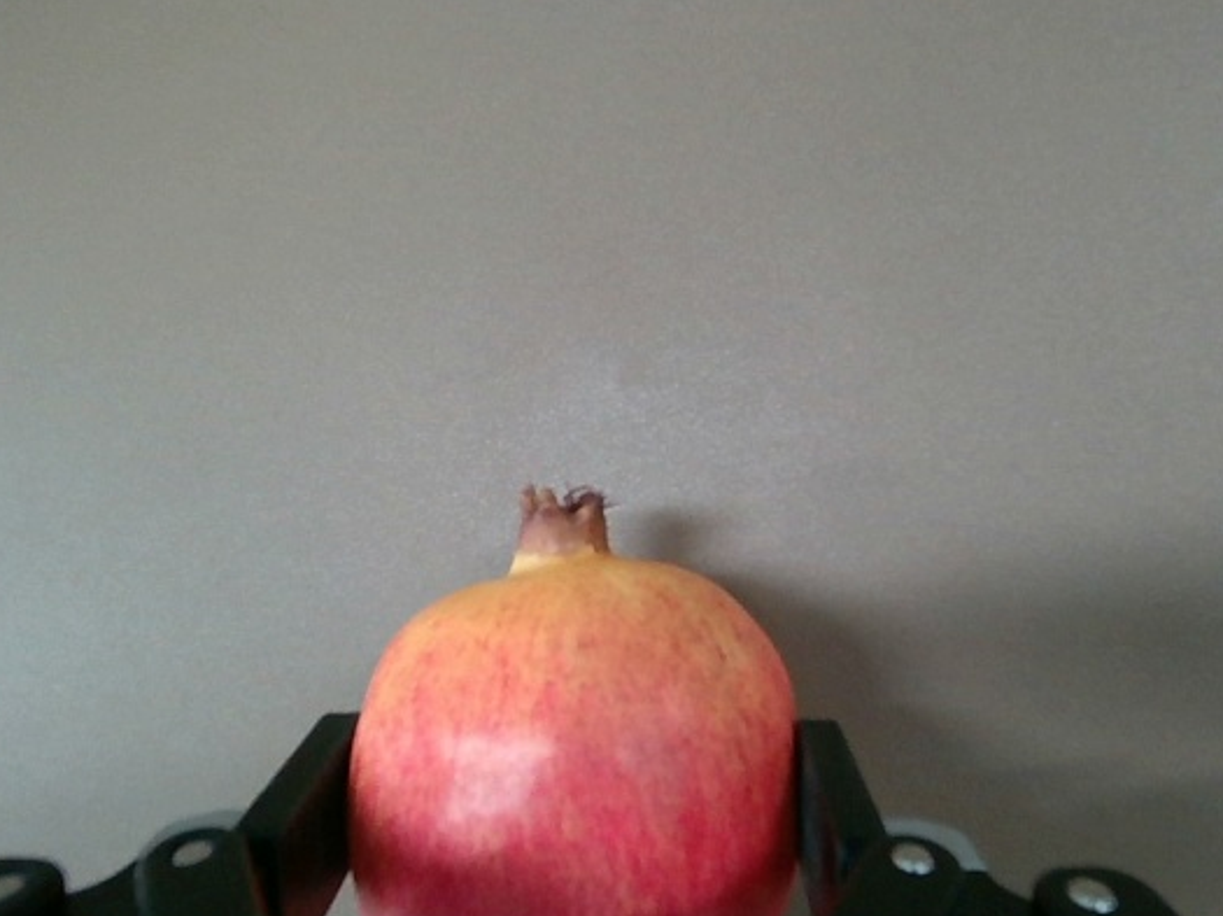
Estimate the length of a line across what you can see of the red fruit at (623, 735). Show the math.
Actual size ≈ 6.7 cm
Edge pixels: (357, 735), (793, 735)
Apparent size = 793 - 357 = 436 px
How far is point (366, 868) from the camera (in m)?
0.132
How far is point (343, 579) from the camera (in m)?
0.215
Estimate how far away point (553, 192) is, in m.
0.212
